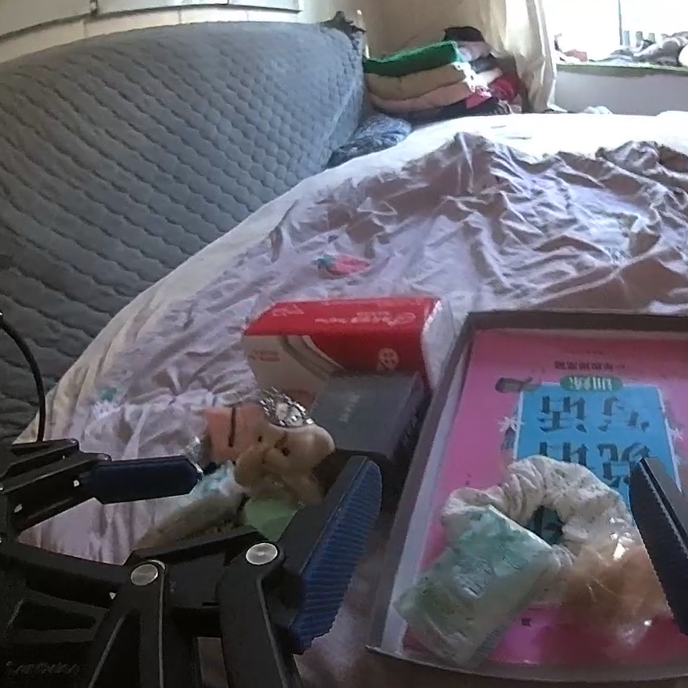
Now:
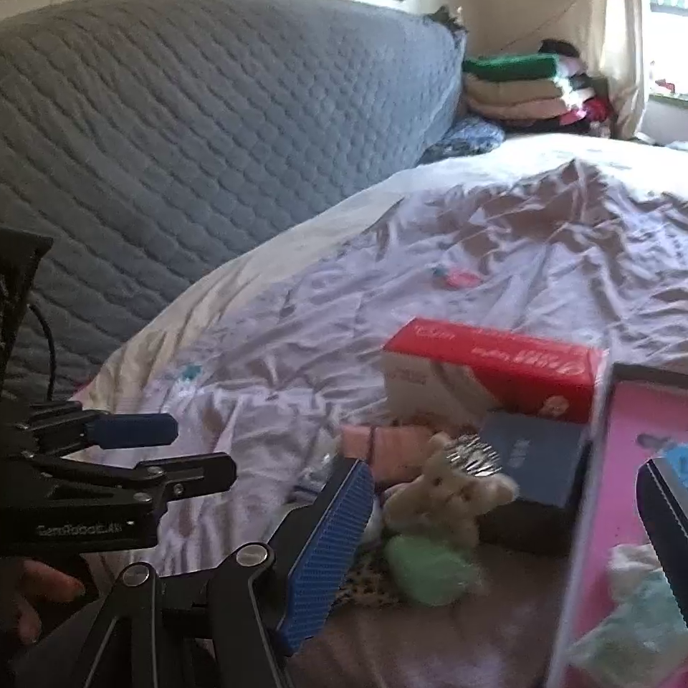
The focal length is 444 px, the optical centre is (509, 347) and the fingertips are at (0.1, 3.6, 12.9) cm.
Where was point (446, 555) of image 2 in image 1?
[284, 512]
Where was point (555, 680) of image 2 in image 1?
[388, 634]
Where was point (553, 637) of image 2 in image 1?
[390, 590]
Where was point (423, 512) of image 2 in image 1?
[267, 475]
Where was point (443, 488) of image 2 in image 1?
[263, 444]
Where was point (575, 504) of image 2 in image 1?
[409, 452]
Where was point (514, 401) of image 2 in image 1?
[352, 361]
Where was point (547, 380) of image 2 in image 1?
[378, 334]
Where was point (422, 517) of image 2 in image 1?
[267, 479]
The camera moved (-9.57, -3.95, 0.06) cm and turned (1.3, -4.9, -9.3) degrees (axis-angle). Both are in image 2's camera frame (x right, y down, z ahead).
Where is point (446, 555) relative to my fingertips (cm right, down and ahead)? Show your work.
Same point in image 1: (284, 512)
Lens distortion: too large to triangulate
Estimated depth ≈ 24.4 cm
Right of the camera ≈ -3.8 cm
Down from the camera ≈ 12.5 cm
Offset = (right, down, depth) − fingertips = (-3.8, 12.5, 24.4) − (0.1, 3.6, 12.9) = (-3.9, 8.9, 11.5) cm
If I closed now, would that point be between the fingertips? no
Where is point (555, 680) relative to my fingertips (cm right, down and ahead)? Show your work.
Same point in image 1: (388, 634)
Lens distortion: too large to triangulate
Estimated depth ≈ 19.1 cm
Right of the camera ≈ 2.5 cm
Down from the camera ≈ 18.2 cm
Offset = (right, down, depth) − fingertips = (2.5, 18.2, 19.1) − (0.1, 3.6, 12.9) = (2.4, 14.6, 6.2) cm
If I closed now, would that point be between the fingertips? no
